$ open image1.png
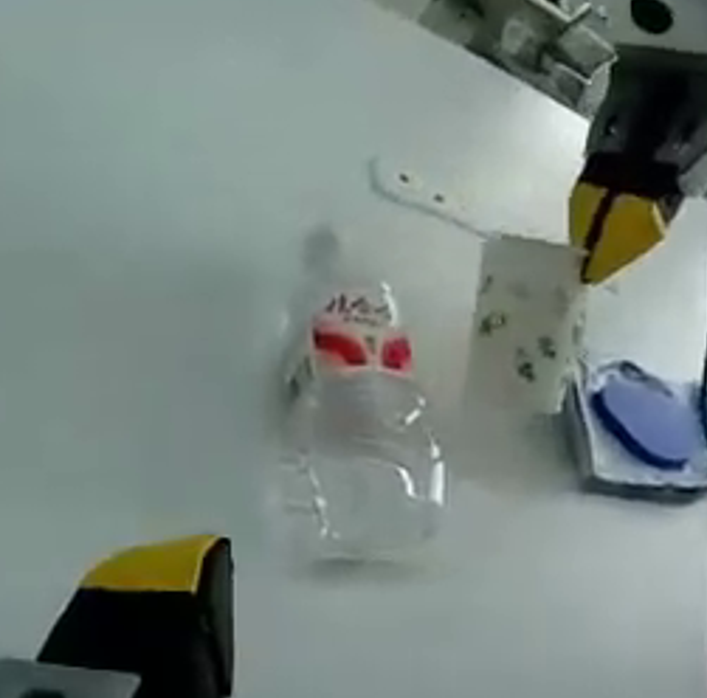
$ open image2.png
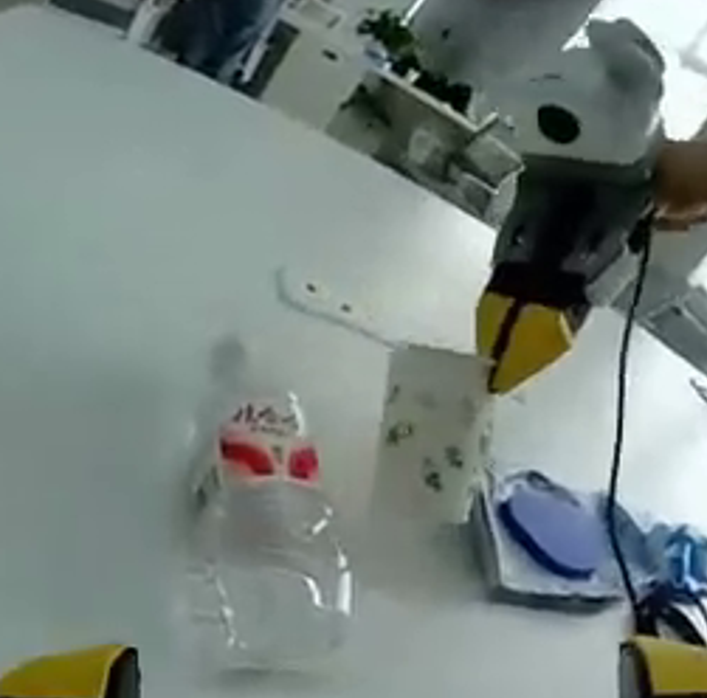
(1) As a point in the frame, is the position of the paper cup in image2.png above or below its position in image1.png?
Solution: Below
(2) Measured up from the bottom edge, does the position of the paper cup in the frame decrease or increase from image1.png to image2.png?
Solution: Decrease
